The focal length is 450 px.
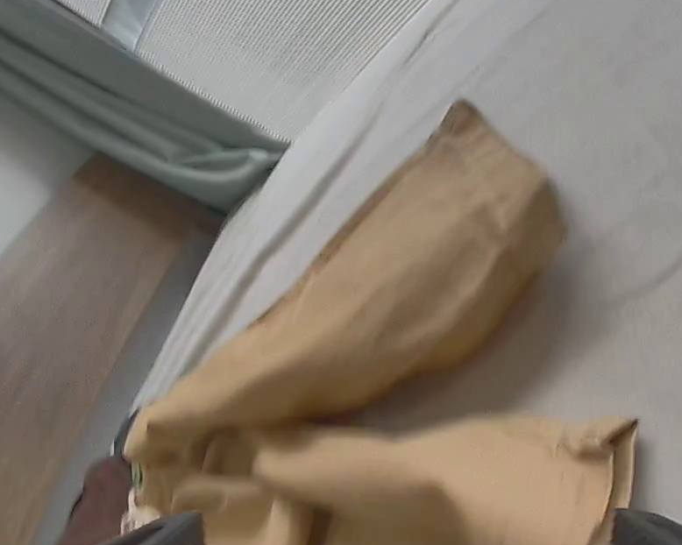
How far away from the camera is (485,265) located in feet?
0.476

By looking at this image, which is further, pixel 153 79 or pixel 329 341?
pixel 153 79

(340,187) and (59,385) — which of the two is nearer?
(340,187)

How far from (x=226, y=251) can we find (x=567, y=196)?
0.944m

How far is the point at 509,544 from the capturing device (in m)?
0.091

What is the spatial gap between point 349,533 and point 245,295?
44.7cm

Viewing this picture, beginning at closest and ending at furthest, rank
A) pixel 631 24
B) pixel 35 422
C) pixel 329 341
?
pixel 329 341 < pixel 631 24 < pixel 35 422

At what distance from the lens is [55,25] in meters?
1.050

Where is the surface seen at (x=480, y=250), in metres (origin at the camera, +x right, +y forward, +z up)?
(0.047, 0.148, 0.008)

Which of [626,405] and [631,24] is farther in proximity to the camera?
[631,24]

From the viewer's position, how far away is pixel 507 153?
9.55 inches

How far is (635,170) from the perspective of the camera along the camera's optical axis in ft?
0.502

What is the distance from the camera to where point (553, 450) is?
10.1cm

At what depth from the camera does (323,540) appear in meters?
0.188

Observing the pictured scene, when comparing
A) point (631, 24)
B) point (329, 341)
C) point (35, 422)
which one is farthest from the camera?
point (35, 422)

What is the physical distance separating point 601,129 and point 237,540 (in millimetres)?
287

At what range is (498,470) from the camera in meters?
0.106

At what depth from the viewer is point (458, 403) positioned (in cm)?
16.8

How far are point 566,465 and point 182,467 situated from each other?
0.282 metres

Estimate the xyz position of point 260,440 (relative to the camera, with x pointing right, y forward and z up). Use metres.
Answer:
(-0.041, 0.218, -0.083)

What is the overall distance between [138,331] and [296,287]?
873 mm

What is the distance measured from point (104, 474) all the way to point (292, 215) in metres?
0.433

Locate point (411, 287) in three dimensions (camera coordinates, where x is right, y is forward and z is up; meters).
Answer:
(0.025, 0.160, -0.005)
